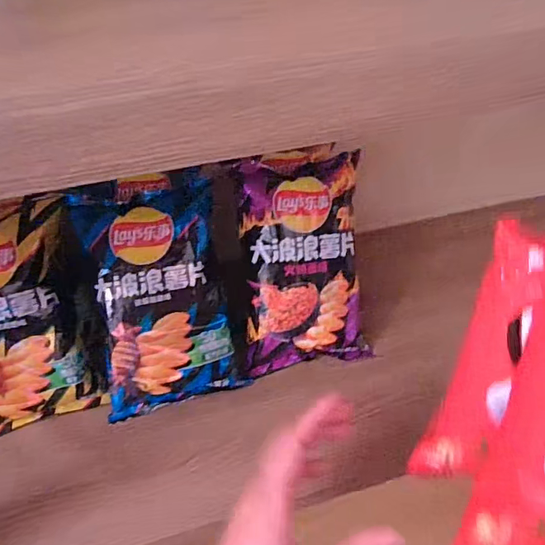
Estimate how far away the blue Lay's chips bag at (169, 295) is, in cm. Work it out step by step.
Opposite edges: (146, 175), (188, 398)
Actual size ≈ 20.8 cm
Size in pixels = √((188 - 146)² + (398 - 175)²) = 227 px
Focal length ≈ 460 px
Depth = focal length · actual size / size in pixels = 460 · 20.8 / 227 = 42.1 cm
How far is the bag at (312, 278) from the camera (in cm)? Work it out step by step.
Opposite edges: (291, 157), (304, 361)
Actual size ≈ 20.0 cm
Size in pixels = √((304 - 291)² + (361 - 157)²) = 204 px
Depth = focal length · actual size / size in pixels = 460 · 20.0 / 204 = 45.1 cm
